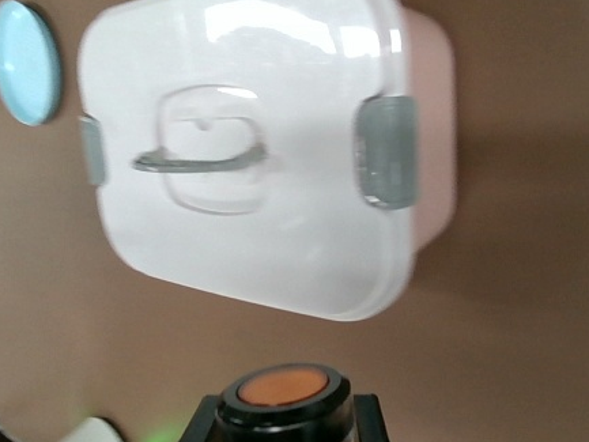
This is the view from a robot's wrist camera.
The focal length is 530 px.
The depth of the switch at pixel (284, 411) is 13 cm.
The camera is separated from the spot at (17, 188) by 100 cm.
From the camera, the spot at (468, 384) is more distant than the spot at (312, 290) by 10 cm.
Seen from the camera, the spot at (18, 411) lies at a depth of 129 cm.
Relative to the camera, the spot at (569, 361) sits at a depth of 41 cm.
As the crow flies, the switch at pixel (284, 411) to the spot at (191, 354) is 67 cm.
